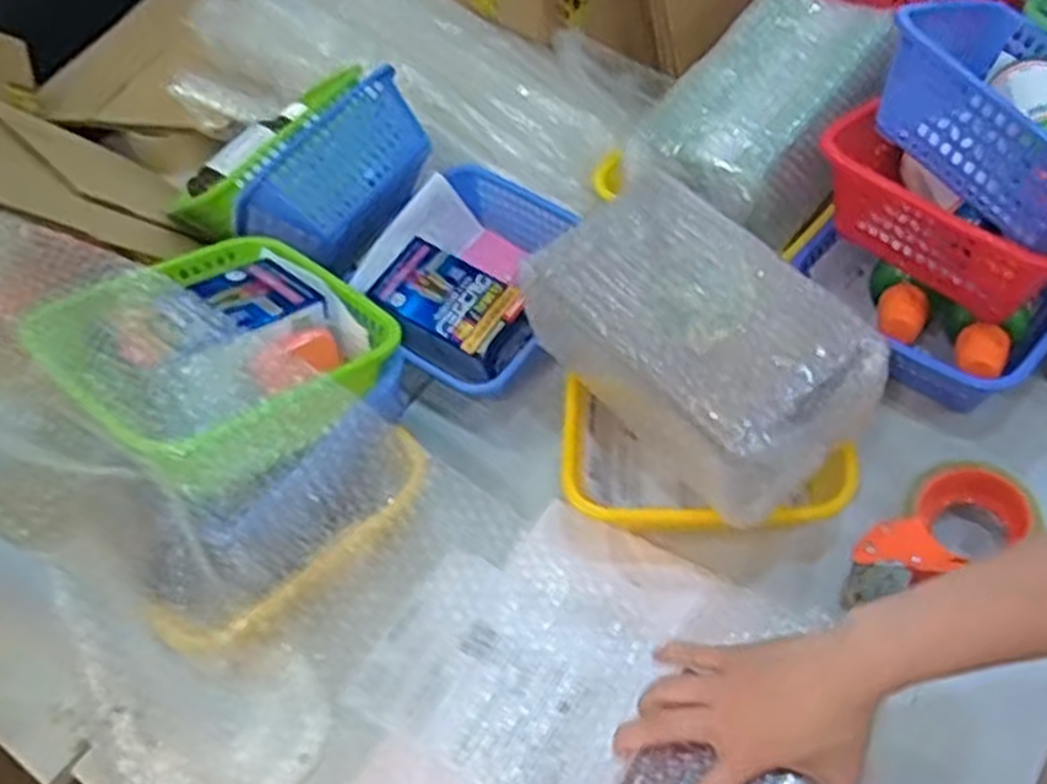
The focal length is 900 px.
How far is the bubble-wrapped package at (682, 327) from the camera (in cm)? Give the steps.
Edges: (569, 228), (814, 475)
Actual size ≈ 25.7 cm
Apparent size = √((814 − 569)² + (475 − 228)²) = 348 px
Distance = focal length × actual size ÷ apparent size = 900 × 25.7 ÷ 348 = 66.5 cm
